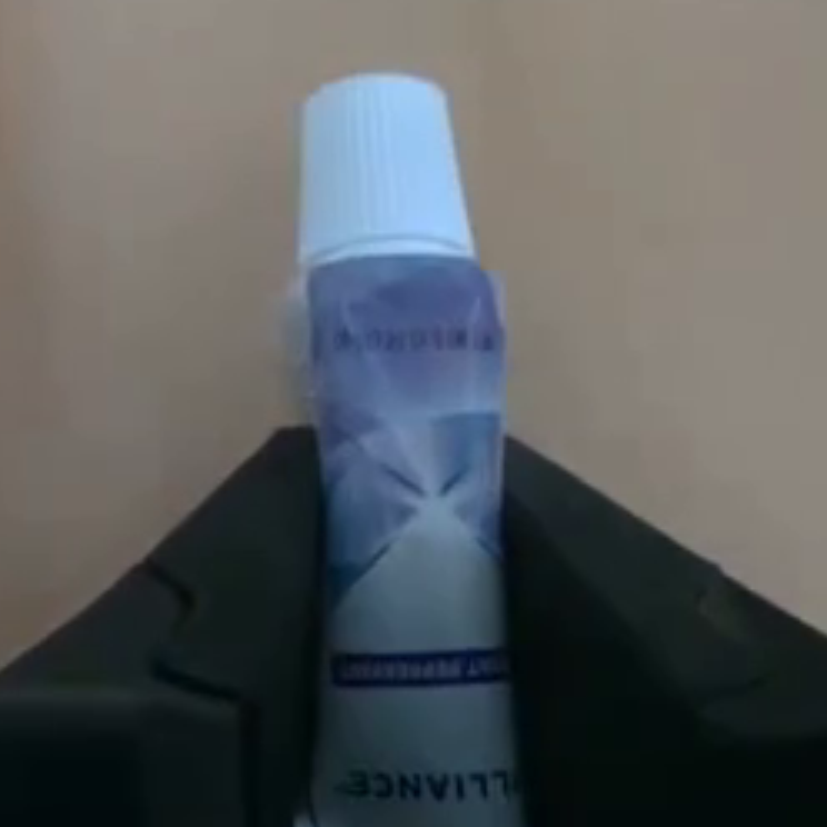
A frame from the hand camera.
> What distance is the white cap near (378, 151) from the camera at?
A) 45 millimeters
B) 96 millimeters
B
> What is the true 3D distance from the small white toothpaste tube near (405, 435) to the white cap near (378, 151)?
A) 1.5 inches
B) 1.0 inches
B
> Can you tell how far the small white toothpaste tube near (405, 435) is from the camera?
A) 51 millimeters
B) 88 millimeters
B
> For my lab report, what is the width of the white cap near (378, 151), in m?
0.014 meters
